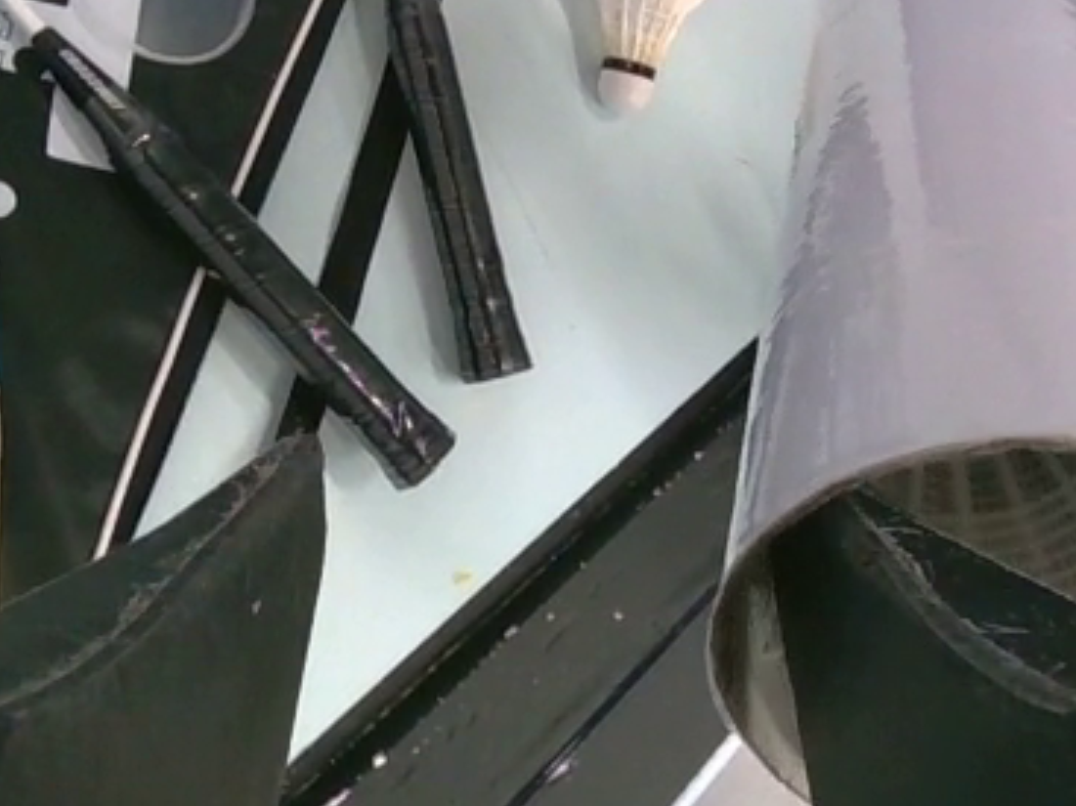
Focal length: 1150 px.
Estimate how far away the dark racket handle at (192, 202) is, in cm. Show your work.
Real span ≈ 20.6 cm
Endpoints: (39, 33), (433, 468)
Span in the image = √((433 - 39)² + (468 - 33)²) = 587 px
Distance from the camera = focal length · real span / span in the image = 1150 · 20.6 / 587 = 40.4 cm
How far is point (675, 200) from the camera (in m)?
0.58
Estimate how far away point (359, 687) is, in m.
0.45
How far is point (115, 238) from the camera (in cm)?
40.2
